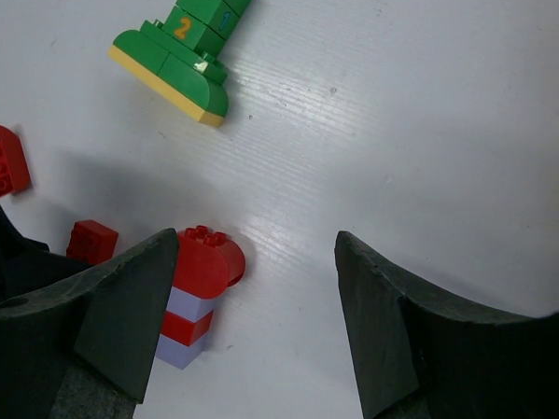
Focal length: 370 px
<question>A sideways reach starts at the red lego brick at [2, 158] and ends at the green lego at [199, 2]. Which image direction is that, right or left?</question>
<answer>right</answer>
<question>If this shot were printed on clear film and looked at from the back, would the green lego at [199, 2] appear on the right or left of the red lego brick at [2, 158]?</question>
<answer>left</answer>
